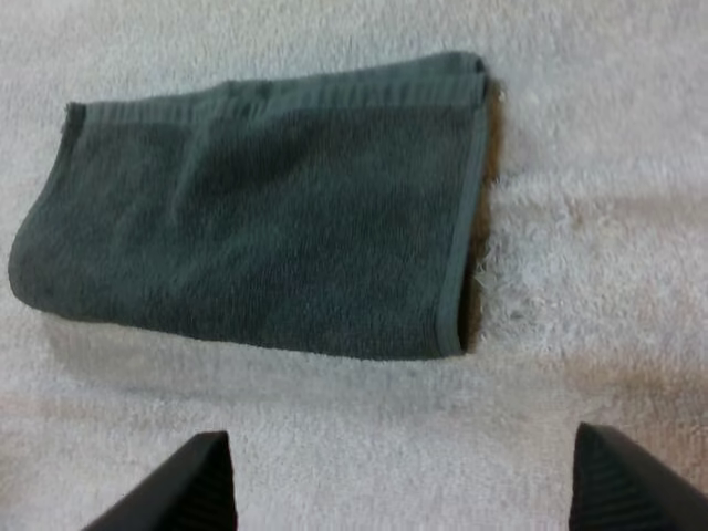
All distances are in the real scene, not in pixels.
Measure the spot at (x=532, y=508) to the spot at (x=667, y=414), straight line.

6.3cm.

Measure the spot at (x=120, y=148) to the spot at (x=687, y=187), straight line.

30.0cm.

Measure the spot at (x=220, y=190) to the spot at (x=176, y=208), straight line.

2.9cm.

What's the camera's distance to the spot at (x=120, y=148)?

39.5cm.

